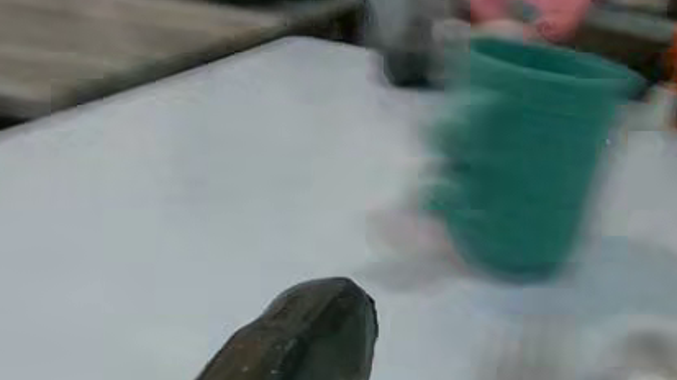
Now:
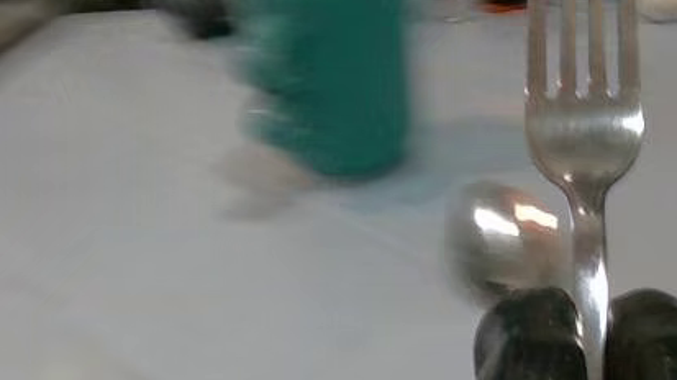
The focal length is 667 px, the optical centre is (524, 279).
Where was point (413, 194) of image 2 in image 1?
[564, 311]
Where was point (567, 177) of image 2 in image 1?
moved
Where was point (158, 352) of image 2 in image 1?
out of view
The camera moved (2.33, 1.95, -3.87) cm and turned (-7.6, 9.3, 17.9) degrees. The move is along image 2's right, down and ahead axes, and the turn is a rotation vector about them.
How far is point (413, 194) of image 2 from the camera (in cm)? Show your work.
In image 1: (564, 311)
Lens distortion: small
Corrected for the turn = (564, 311) rotated by (7.6, -9.3, -17.9) degrees = (451, 227)
Parallax in x = 451 - 413 = 38 px
Pixels from centre = 451 - 524 = -73 px
Depth = (focal length * move right - pixels from centre * move ahead) / parallax = (667 * 2.33 - (-73) * (-3.87)) / 38 = (1554.11 - 282.51) / 38 = 1271.6 / 38 = 33.5 cm
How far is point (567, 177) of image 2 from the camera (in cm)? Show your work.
In image 1: it moved, so can't triangulate
Depth by eye ≈ 11.6 cm
